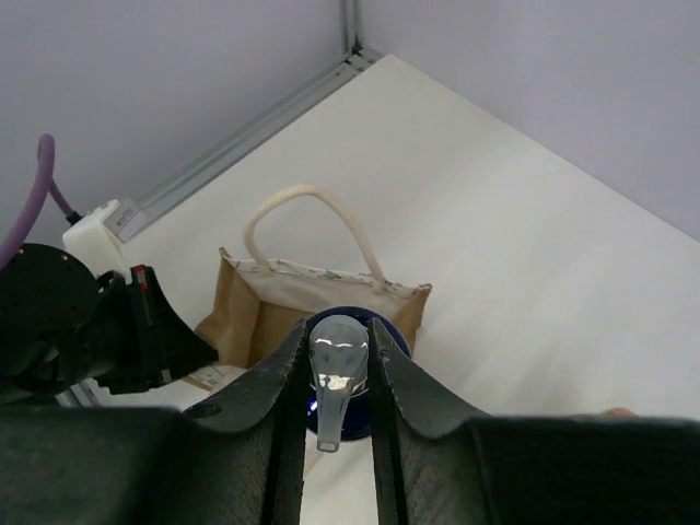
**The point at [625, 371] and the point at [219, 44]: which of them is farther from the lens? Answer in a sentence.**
The point at [219, 44] is deeper.

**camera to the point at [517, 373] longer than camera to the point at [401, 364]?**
yes

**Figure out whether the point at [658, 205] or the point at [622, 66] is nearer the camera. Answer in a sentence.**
The point at [622, 66] is the nearer one.

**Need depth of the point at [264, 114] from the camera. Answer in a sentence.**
That's 798 mm.

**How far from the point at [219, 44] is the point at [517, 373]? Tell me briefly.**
Roughly 638 mm in a straight line.

